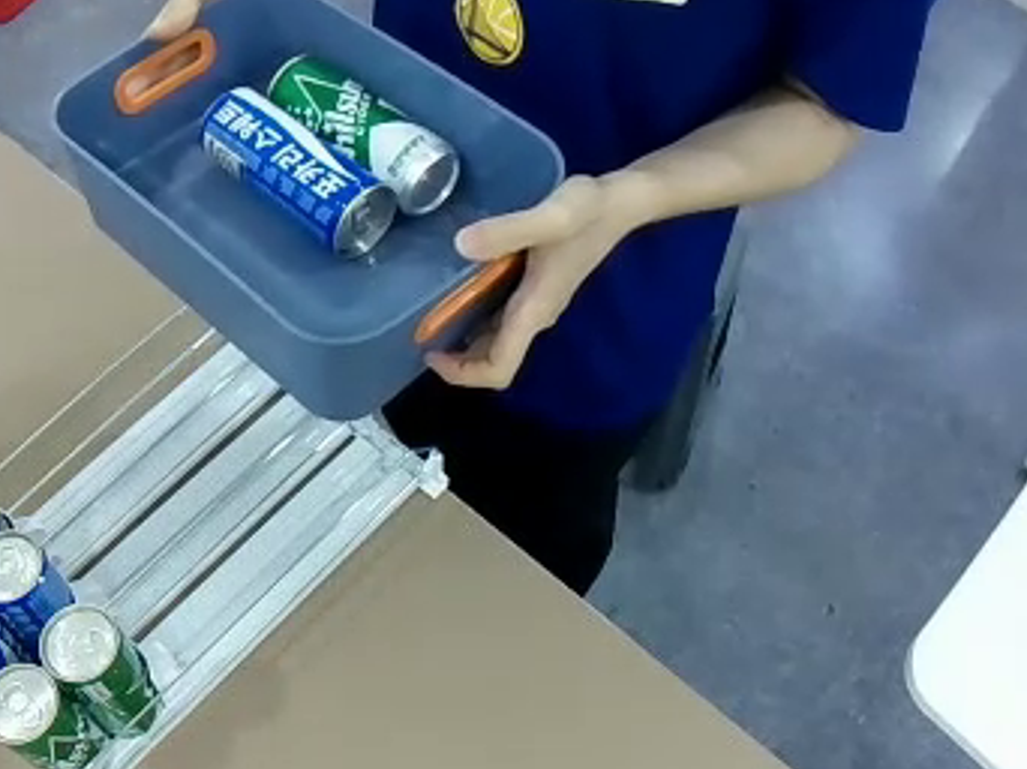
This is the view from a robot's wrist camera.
1. If you spun the picture half a turn, which of the green can near 364,121 or the dispenser would sit lower in the frame?
the green can
2. To centre the dispenser in the frame, would a right or left pan of the camera help?
left
3. If the camera had to dodge the blue-and-white can near 292,169, which way should it dodge, left or right?
right
